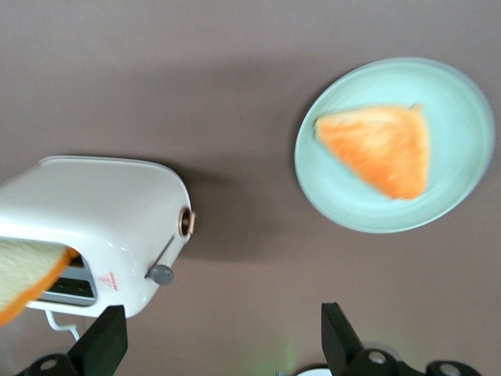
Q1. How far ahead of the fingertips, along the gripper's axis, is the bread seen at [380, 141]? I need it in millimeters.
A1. 191

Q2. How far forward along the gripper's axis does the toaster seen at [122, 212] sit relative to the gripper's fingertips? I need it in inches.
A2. 7

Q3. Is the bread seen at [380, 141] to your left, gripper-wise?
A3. nope

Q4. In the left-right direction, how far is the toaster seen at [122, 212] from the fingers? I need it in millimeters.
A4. 120 to the left

